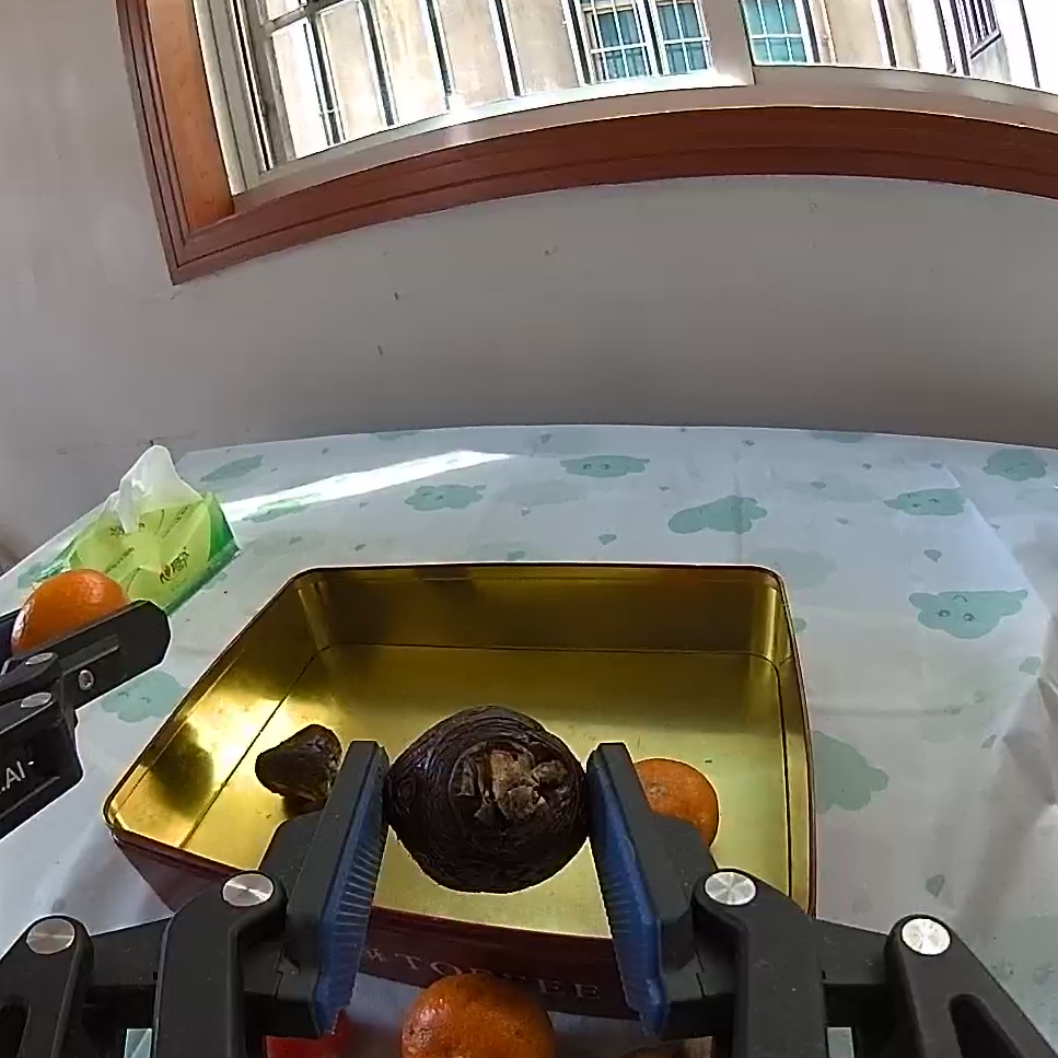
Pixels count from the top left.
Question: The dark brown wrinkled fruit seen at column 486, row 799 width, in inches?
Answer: 1.3 inches

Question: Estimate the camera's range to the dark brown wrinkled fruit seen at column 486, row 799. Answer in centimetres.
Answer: 10.5 centimetres

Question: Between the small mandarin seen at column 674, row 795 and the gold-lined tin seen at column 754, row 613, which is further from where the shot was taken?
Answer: the gold-lined tin

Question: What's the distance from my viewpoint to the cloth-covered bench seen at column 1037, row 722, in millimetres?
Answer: 198 millimetres

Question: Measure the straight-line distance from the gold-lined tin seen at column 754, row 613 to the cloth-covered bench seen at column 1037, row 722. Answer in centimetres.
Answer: 13.6 centimetres

